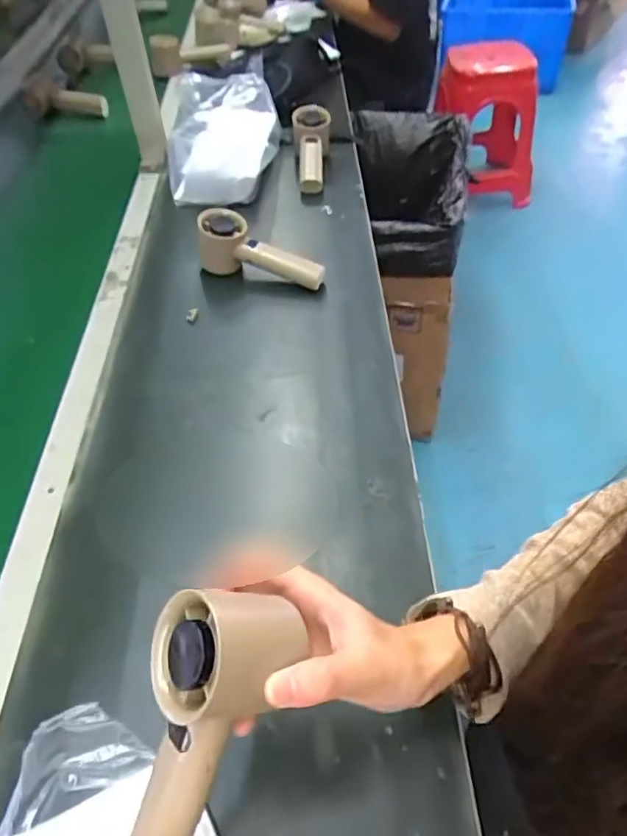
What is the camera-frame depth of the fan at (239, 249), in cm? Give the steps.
Opposite edges: (198, 248), (324, 268)
Real size across the view ≈ 15.2 cm
Apparent size = √((324 - 198)² + (268 - 248)²) = 128 px
Focal length ≈ 590 px
Distance = focal length × real size / apparent size = 590 × 15.2 / 128 = 70.1 cm
